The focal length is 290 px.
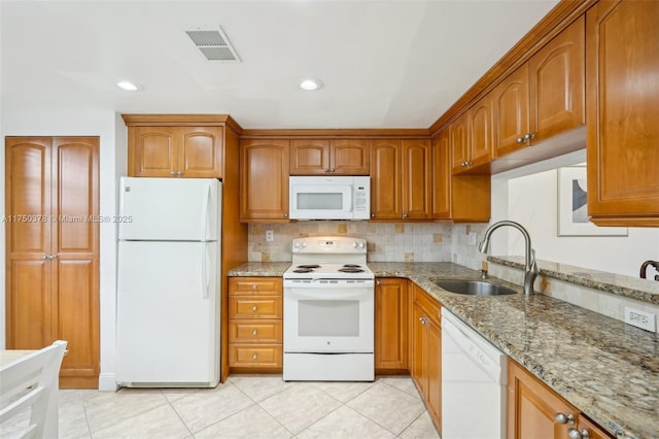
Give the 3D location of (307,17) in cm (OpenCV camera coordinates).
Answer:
(-10, -89, 125)

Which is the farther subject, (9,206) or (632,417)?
(9,206)

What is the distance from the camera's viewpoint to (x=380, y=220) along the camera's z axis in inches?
111

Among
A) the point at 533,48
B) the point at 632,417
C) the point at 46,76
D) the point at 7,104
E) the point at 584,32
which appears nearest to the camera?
the point at 632,417

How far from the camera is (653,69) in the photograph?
0.83 metres

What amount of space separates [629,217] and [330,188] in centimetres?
209

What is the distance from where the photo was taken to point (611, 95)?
3.21ft

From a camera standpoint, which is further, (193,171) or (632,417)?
(193,171)

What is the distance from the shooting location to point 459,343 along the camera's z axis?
53.4 inches

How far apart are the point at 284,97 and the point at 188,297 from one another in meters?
1.70

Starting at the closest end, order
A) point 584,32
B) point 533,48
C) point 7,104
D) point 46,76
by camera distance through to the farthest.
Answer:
point 584,32 < point 533,48 < point 46,76 < point 7,104

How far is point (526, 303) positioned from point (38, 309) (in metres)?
3.53

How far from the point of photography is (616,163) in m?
0.96

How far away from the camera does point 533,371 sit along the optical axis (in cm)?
86

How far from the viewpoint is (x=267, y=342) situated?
249cm

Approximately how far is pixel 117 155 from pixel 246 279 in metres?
1.47

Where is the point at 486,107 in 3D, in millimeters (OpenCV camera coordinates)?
(1001, -712, 1821)

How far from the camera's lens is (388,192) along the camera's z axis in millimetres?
2830

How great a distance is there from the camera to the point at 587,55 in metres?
1.09

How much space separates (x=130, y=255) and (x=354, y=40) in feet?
7.26

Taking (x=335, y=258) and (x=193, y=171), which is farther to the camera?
(x=335, y=258)

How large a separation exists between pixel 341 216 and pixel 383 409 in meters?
1.58

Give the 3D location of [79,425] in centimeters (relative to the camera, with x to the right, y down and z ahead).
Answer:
(-167, 138, 192)
